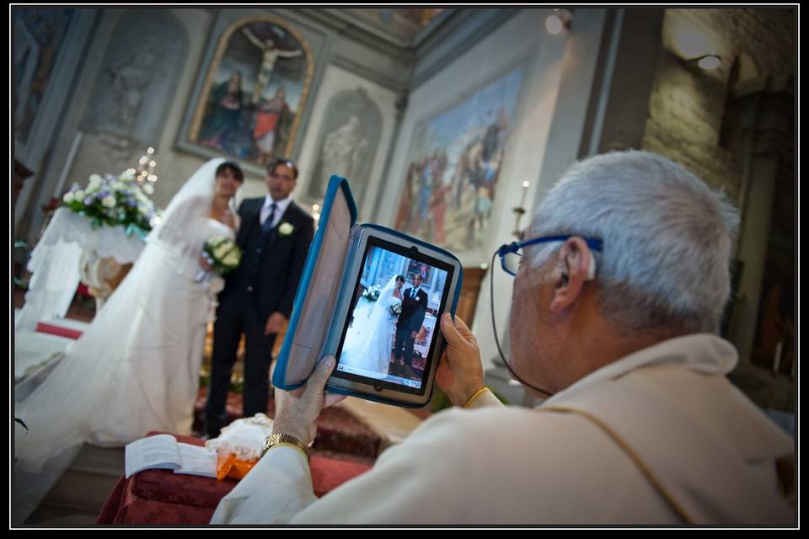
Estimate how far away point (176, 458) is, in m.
1.776
